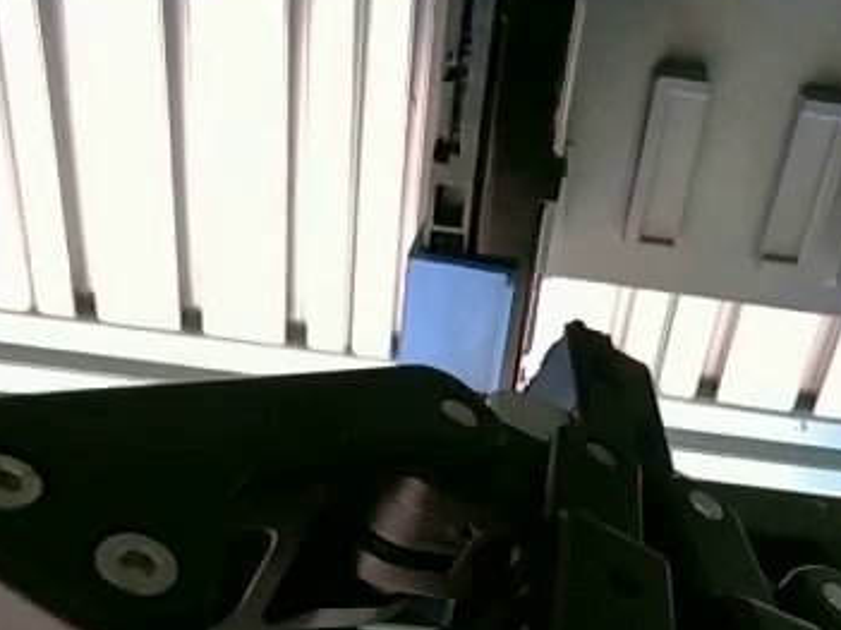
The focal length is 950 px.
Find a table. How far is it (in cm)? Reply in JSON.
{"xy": [125, 106], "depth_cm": 31.6}
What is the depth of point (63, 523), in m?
0.075
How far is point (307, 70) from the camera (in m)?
0.309
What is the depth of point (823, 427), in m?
0.377
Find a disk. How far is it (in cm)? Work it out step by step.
Location: (463, 319)
Edges: (406, 314), (516, 329)
Size in the image = sqrt((516 - 406)^2 + (329 - 314)^2) = 111 px
Actual size: about 2.1 cm
Distance from the camera = focal length * actual size / size in the image = 950 * 2.1 / 111 = 18.0 cm
